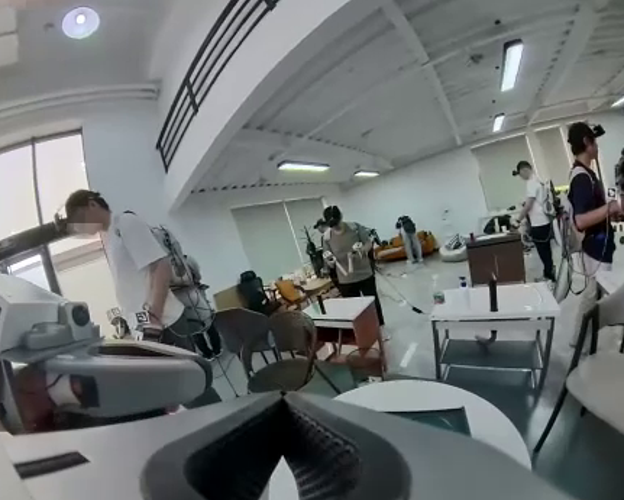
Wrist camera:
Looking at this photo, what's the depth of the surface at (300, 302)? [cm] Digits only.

398.8

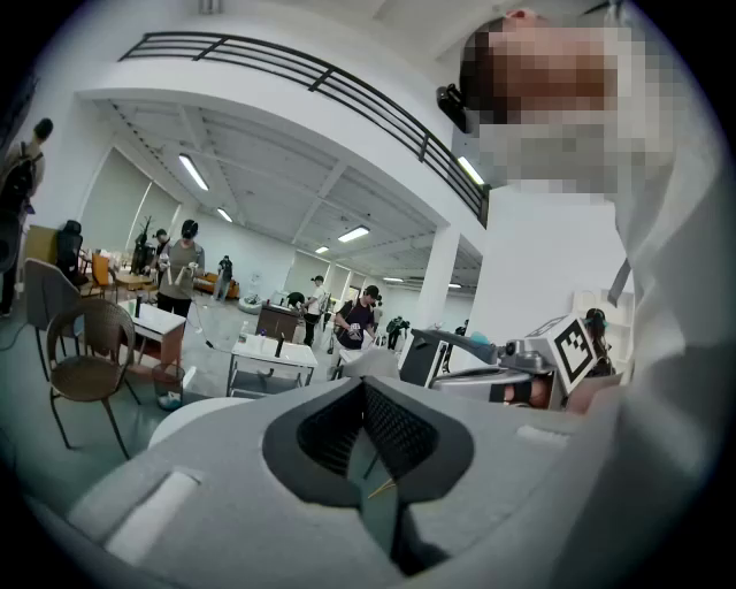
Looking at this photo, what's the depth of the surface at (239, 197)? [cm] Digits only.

330.1

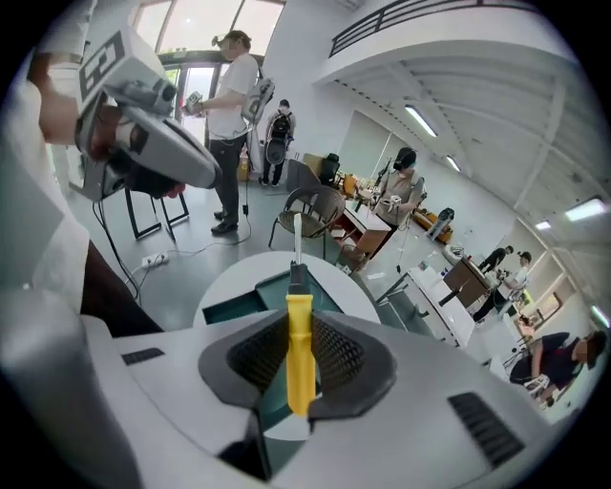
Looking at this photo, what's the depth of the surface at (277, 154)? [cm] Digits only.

231.0

